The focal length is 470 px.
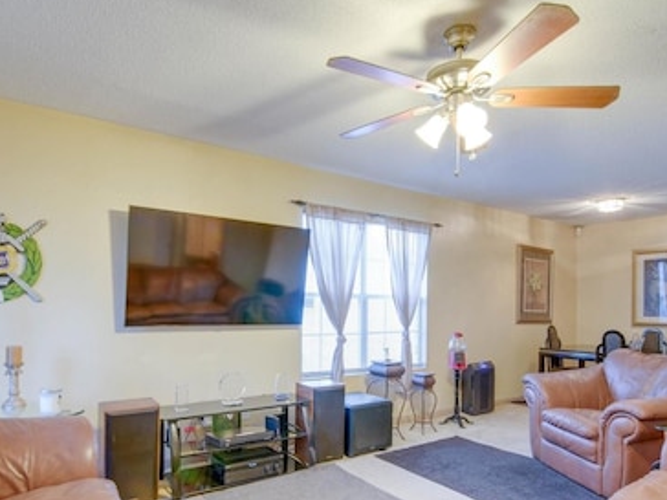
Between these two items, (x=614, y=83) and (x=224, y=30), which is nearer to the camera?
(x=224, y=30)

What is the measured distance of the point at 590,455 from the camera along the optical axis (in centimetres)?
313

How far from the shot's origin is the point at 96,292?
3.31 m

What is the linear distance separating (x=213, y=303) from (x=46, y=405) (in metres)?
1.35

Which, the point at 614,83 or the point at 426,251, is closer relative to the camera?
the point at 614,83

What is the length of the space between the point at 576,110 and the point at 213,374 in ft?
10.5

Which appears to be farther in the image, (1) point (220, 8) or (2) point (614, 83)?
(2) point (614, 83)

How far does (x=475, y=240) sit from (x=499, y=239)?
0.49 meters

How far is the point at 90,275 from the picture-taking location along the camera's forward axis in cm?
331

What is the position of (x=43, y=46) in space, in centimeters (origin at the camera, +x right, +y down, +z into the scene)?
(-145, -99, 246)

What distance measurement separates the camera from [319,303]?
4.52 m

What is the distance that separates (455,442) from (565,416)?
1.17 metres

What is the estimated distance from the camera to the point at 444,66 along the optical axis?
7.34 feet

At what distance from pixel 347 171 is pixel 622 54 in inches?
96.9

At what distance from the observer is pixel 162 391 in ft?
11.5

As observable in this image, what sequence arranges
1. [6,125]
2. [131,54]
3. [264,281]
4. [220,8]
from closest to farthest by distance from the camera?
[220,8] < [131,54] < [6,125] < [264,281]

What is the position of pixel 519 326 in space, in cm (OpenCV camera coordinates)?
(252, 109, 644)

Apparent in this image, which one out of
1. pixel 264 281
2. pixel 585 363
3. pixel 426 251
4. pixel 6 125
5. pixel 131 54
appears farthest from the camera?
pixel 585 363

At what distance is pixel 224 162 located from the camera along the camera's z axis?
401 cm

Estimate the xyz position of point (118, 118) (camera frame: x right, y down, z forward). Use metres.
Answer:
(-1.50, -0.88, 3.38)

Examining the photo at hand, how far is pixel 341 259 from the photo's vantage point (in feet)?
14.9

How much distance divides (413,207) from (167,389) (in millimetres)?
3215

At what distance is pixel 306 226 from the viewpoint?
4413 millimetres
